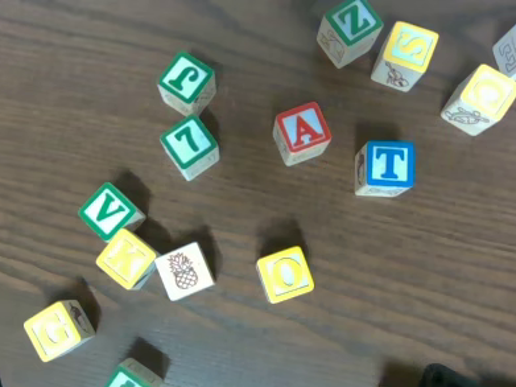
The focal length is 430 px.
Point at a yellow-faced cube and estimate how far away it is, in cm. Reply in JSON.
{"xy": [283, 268], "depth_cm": 27.5}
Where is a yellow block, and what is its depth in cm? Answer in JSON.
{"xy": [411, 40], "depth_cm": 28.6}
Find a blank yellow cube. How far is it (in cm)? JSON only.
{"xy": [60, 329], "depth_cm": 28.0}
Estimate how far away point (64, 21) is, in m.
0.342
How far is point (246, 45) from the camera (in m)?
0.327
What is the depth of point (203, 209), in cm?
31.4
